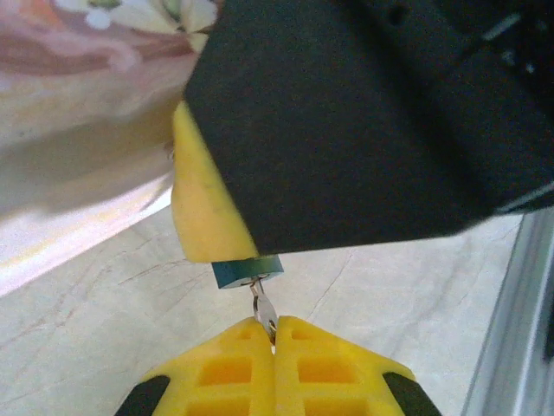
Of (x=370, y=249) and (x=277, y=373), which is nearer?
(x=277, y=373)

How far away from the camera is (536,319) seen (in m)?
0.215

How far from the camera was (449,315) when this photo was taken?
0.190 m

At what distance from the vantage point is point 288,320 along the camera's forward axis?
0.286 feet

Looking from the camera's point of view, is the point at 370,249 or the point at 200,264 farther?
the point at 370,249

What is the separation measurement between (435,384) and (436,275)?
5.8cm

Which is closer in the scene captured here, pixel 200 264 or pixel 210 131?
pixel 210 131

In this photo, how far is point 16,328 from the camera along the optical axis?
11.6 centimetres

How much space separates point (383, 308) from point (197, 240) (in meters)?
0.132

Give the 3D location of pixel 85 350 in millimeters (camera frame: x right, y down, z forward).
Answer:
(-67, 51, 121)

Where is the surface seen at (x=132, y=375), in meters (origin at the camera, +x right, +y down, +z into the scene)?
(-0.051, 0.061, 0.124)

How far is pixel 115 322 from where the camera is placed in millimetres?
128

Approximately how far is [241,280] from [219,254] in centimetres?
2.2

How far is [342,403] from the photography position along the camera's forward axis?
0.195 ft

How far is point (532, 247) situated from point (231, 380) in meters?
0.259

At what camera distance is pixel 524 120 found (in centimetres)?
3.9

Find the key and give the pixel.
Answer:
(261, 305)

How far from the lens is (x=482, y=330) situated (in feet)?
0.641
